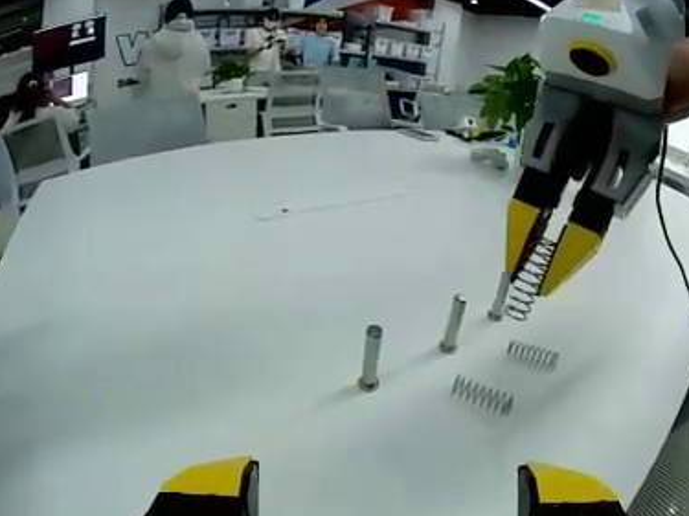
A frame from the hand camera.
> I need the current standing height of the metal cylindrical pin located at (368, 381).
About 2.3 in
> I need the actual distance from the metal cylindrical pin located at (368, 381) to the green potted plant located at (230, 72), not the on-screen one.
About 146.6 in
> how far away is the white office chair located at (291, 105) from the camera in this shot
About 110.9 in
